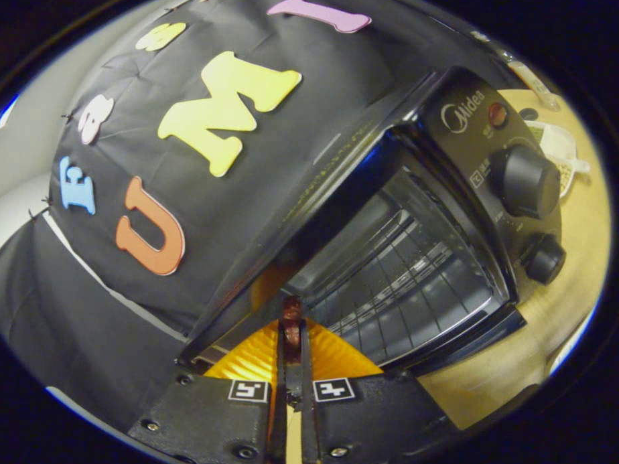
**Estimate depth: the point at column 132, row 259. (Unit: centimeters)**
It's 56.4 centimeters away.

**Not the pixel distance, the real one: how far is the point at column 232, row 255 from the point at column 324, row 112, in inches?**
18.1 inches or so.

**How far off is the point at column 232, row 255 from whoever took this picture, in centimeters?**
Maybe 53.6 centimeters.

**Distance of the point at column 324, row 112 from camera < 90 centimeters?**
Yes

